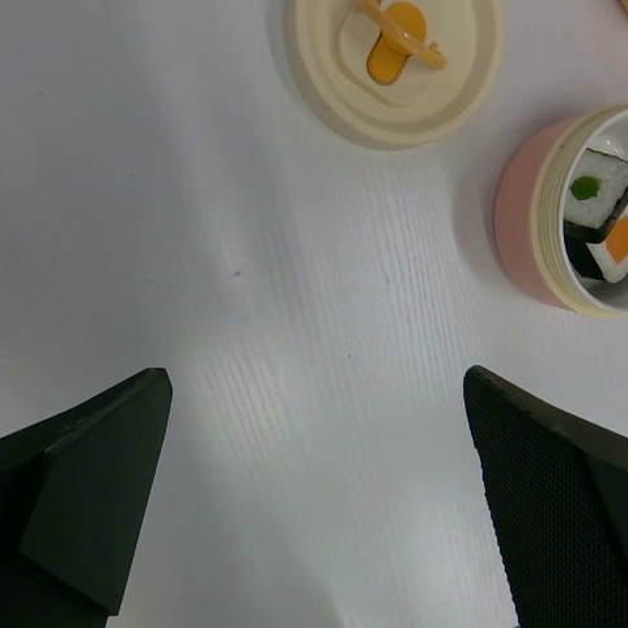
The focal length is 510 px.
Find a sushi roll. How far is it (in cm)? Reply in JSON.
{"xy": [603, 186], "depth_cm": 26.5}
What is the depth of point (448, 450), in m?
0.323
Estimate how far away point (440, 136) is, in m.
0.271
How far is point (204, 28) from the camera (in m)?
0.248
